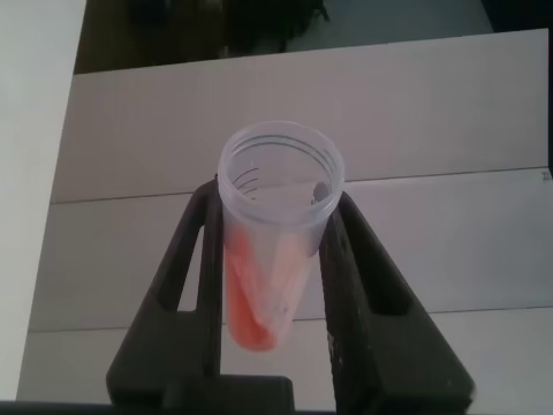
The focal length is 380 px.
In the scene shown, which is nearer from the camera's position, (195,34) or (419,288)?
(419,288)

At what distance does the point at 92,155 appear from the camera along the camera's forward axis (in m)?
1.115

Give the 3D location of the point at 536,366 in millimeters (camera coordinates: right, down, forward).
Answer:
(656, 403, 1010)

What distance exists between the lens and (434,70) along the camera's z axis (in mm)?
1211

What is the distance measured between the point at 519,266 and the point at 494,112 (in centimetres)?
47.6

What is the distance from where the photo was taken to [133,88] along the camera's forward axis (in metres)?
1.125

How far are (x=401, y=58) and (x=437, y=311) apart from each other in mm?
764

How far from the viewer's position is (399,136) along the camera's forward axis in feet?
3.978

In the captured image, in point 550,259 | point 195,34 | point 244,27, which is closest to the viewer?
point 550,259

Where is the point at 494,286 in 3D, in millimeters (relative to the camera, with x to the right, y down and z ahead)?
(618, 225, 1125)

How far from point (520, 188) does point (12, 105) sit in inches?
52.87

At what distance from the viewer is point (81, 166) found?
1112 millimetres

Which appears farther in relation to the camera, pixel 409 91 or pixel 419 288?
pixel 409 91

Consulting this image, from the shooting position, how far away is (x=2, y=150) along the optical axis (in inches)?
11.16

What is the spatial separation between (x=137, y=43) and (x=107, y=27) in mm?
684

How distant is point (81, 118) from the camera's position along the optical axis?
3.661 ft

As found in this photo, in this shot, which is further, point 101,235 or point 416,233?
point 416,233

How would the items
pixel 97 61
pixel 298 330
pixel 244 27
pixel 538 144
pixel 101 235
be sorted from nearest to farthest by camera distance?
1. pixel 298 330
2. pixel 101 235
3. pixel 538 144
4. pixel 97 61
5. pixel 244 27

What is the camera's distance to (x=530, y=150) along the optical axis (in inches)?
49.37

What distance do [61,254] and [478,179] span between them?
129.4cm

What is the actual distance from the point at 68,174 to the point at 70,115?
18.6 centimetres

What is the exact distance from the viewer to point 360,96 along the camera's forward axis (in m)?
1.192

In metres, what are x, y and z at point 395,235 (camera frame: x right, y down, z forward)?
(0.352, 0.085, 1.158)
